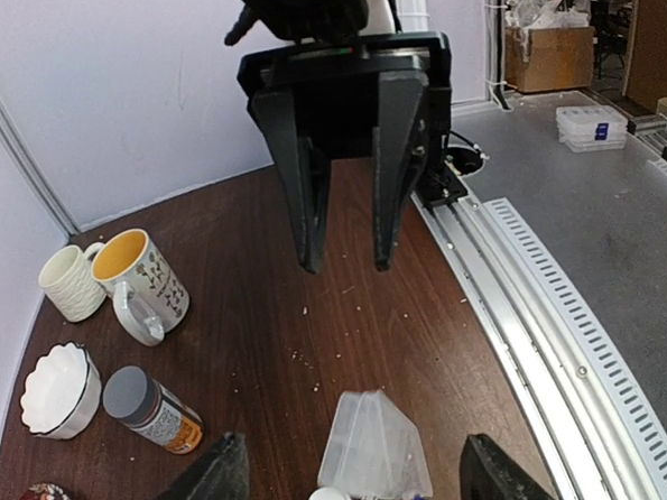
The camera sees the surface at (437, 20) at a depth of 62.2 cm.
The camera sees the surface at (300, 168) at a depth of 15.5 cm.
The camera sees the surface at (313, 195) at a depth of 17.7 cm.
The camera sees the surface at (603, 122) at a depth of 50.2 cm.
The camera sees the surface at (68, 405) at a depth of 39.3 cm.
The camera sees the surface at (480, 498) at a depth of 7.5 cm.
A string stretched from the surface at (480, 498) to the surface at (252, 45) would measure 71.4 cm.
